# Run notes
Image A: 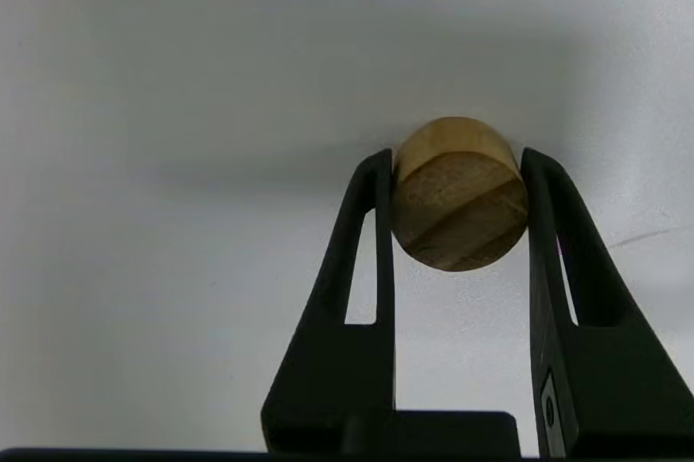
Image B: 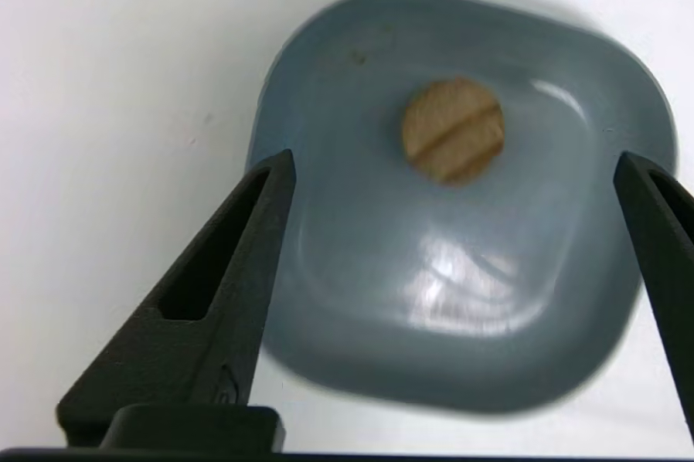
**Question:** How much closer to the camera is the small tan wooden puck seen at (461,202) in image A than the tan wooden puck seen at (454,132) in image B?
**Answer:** 51 millimetres.

